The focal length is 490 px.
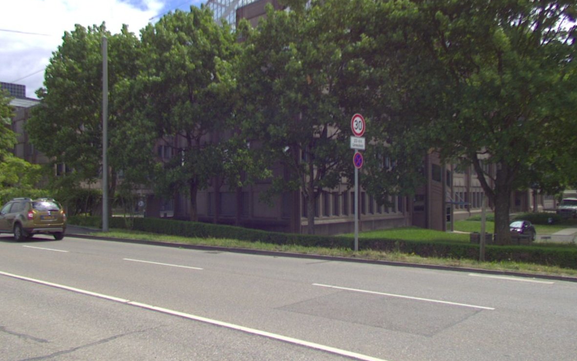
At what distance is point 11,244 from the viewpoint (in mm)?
17079

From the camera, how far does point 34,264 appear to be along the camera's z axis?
443 inches

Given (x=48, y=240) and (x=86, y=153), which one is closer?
(x=48, y=240)

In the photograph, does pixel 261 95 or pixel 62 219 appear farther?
pixel 261 95

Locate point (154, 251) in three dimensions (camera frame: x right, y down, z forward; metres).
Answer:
(-4.31, 2.21, 15.30)

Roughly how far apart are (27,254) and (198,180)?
12392 millimetres

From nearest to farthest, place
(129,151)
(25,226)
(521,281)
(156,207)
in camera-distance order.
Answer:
1. (521,281)
2. (25,226)
3. (129,151)
4. (156,207)

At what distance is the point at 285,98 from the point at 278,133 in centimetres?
414

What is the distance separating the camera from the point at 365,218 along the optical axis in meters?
38.0

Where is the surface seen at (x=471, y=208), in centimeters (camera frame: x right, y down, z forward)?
(1967, 299, 5446)

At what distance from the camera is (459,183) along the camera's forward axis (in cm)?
5181

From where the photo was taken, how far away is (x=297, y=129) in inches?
782

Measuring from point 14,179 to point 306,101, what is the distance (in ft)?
88.2

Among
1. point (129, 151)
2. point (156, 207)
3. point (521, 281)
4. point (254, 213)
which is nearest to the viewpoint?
point (521, 281)

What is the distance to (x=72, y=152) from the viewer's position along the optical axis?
26626mm

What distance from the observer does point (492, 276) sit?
10366 mm

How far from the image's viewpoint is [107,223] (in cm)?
2448

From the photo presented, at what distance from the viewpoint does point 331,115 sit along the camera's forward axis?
18417 millimetres

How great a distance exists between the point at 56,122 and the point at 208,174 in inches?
440

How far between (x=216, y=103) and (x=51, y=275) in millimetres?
19136

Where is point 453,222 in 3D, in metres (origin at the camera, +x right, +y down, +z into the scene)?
(14.57, 3.64, 44.43)

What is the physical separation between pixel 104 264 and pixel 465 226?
135 feet

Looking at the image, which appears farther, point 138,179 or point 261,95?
point 138,179
